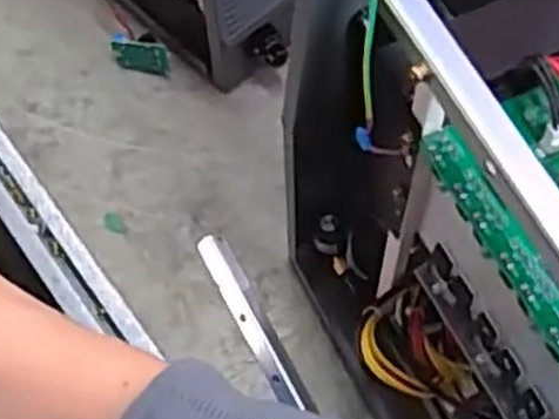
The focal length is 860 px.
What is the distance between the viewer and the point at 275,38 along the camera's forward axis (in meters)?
0.688

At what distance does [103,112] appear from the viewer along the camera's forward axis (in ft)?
2.361

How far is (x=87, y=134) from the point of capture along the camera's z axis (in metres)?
0.702

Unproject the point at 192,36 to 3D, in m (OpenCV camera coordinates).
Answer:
(-0.071, -0.142, 0.720)

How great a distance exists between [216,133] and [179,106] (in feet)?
0.138

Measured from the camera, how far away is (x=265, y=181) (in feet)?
2.212

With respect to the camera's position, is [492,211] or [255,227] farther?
[255,227]

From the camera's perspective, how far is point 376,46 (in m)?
0.429

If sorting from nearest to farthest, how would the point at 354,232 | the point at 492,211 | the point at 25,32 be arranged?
1. the point at 492,211
2. the point at 354,232
3. the point at 25,32

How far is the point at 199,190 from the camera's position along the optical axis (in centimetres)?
68.0

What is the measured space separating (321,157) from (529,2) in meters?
0.164

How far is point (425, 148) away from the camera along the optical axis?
16.13 inches

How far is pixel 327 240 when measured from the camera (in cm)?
60.1

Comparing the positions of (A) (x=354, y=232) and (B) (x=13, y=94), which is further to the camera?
(B) (x=13, y=94)

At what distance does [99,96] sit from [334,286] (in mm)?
255

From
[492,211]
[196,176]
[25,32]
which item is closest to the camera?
[492,211]

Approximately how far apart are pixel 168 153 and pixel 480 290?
327 mm

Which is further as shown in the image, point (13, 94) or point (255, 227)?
point (13, 94)

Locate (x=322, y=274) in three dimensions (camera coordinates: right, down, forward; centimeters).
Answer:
(3.3, 4.9, 64.4)

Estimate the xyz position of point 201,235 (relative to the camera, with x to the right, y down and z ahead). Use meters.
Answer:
(-0.060, 0.020, 0.667)

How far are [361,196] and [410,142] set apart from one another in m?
0.158

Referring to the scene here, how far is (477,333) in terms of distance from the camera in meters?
0.456

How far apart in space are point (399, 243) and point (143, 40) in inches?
12.65
